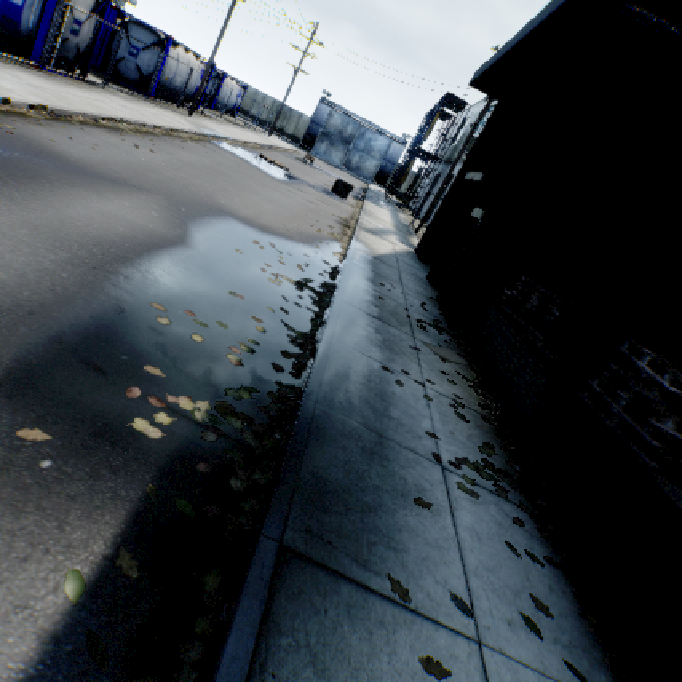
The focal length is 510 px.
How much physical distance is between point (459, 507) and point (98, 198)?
6.74 meters

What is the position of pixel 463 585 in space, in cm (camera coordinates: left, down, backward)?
(-83, 165, -366)

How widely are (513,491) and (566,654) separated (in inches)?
72.7

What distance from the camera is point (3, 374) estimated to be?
11.4 feet

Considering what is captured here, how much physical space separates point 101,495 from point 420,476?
105 inches

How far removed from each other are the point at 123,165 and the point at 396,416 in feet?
27.3

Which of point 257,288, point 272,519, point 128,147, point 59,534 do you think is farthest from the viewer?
point 128,147

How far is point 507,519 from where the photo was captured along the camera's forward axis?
4747mm

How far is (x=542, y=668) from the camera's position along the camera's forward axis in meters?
3.35

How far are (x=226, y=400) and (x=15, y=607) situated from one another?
2.38m

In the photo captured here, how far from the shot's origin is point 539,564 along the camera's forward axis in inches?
172

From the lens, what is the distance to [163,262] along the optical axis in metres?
6.65

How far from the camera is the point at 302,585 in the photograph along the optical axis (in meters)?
2.95

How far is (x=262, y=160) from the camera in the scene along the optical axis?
2472 cm

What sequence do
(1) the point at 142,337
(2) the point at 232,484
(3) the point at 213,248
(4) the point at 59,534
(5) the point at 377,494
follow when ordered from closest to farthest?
(4) the point at 59,534 → (2) the point at 232,484 → (5) the point at 377,494 → (1) the point at 142,337 → (3) the point at 213,248

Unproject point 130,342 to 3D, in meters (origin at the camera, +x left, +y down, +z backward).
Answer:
(1.93, 0.00, -4.59)

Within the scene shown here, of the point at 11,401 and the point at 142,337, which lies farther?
the point at 142,337

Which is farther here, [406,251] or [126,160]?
[406,251]

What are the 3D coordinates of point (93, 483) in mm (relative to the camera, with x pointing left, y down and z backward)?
(1488, 839, -3079)

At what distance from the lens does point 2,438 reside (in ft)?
9.91

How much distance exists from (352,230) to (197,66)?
17.4 metres

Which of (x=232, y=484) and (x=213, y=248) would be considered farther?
(x=213, y=248)

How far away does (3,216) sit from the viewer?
554 centimetres
